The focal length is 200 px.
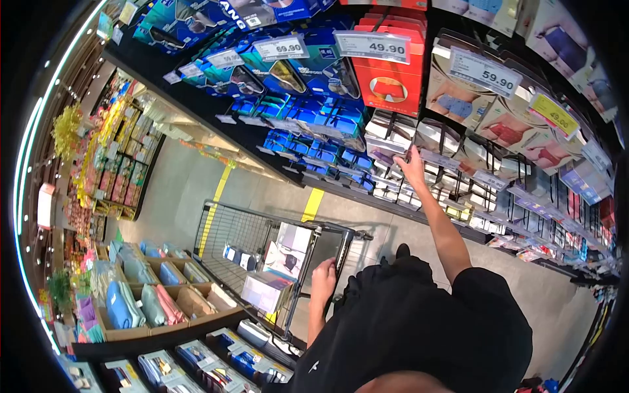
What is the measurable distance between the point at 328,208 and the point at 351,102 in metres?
1.089

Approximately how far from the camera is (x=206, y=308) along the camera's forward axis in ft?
3.905

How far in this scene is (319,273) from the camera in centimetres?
49.6

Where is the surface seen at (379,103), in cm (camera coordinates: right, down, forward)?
(13.4, -22.6, 42.0)

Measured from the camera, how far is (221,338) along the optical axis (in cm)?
106.6

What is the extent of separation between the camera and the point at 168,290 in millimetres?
1146

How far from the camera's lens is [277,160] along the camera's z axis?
3.832 feet

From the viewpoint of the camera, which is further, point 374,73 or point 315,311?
point 315,311

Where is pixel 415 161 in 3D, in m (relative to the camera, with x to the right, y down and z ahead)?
(0.262, -0.109, 0.515)

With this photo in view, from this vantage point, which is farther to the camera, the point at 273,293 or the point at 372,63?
the point at 273,293

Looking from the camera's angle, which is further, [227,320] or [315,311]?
[227,320]

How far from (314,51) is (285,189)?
145.3 cm

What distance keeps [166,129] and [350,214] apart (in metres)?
1.554

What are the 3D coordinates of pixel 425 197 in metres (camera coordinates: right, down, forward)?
(0.260, -0.006, 0.458)

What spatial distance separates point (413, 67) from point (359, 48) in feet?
0.410

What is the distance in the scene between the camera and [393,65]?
0.283 m

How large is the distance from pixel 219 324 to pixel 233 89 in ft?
4.960

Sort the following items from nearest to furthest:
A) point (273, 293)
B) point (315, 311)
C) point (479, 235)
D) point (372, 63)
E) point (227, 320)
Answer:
1. point (372, 63)
2. point (315, 311)
3. point (273, 293)
4. point (479, 235)
5. point (227, 320)

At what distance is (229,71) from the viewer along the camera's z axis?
436 millimetres

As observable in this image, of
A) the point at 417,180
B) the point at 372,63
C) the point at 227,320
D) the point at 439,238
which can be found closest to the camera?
the point at 372,63

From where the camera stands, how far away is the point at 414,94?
335mm

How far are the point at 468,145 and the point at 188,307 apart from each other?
6.223 ft

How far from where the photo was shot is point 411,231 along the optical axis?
135.9 centimetres
